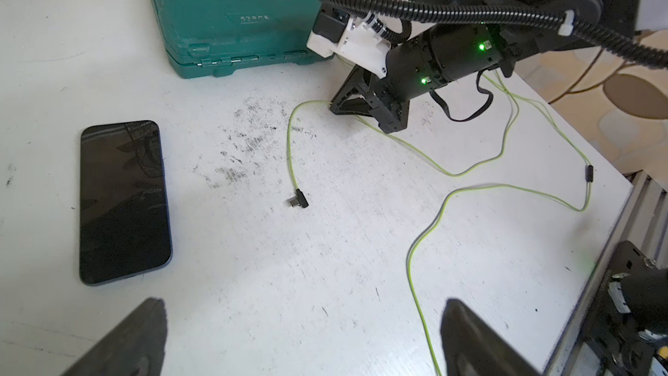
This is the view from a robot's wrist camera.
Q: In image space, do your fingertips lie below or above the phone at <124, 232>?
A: below
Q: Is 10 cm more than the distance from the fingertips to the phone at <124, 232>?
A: no
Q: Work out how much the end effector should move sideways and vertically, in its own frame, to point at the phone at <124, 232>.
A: 16.0 cm left / 9.8 cm down
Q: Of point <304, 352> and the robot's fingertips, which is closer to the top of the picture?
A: the robot's fingertips
